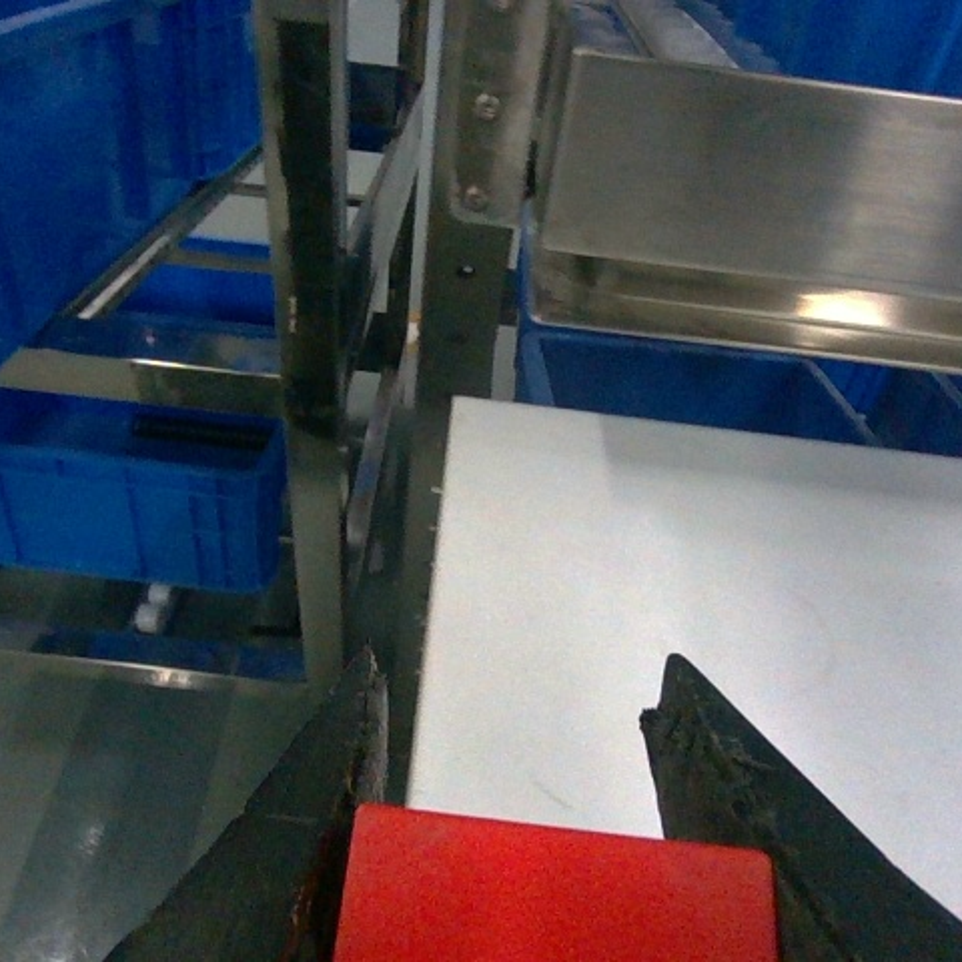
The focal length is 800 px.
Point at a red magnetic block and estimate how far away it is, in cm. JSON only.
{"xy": [439, 886], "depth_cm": 6.3}
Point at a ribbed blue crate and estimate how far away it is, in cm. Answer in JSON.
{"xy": [105, 490], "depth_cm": 81.5}
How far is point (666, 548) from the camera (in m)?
0.363
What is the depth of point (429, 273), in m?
0.474
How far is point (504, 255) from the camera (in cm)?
46.2
